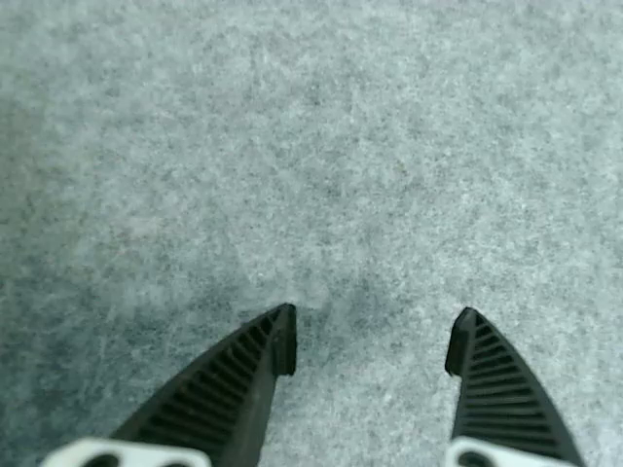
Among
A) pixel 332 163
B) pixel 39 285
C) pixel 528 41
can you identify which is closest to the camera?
pixel 39 285

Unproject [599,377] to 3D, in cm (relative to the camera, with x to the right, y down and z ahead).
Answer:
(9.7, 5.0, 15.5)

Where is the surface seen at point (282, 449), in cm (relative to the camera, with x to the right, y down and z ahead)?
(-1.2, 6.3, 12.8)

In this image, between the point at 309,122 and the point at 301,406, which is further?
the point at 309,122

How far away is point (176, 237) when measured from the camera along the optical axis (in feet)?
0.449

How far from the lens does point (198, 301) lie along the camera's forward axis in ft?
0.438

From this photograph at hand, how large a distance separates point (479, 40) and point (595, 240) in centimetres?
9.2

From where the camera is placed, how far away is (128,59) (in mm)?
148

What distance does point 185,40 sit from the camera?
0.506 feet

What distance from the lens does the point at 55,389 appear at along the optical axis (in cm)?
12.1

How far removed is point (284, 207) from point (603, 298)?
122 mm

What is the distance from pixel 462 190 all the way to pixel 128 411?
0.129m

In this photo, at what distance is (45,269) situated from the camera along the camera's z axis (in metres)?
0.127

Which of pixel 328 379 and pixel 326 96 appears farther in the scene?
pixel 326 96

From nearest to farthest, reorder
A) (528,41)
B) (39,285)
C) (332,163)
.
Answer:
1. (39,285)
2. (332,163)
3. (528,41)

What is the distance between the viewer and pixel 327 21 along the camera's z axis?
169 millimetres

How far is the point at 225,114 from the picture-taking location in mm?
150

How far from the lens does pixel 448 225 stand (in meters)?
0.155

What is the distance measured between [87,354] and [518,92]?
0.180m

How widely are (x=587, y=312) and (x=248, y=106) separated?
0.142 m

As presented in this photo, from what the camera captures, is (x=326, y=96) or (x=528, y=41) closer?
(x=326, y=96)

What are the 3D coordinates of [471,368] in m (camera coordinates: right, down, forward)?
(0.034, 0.030, 0.099)

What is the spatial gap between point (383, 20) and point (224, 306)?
126 mm
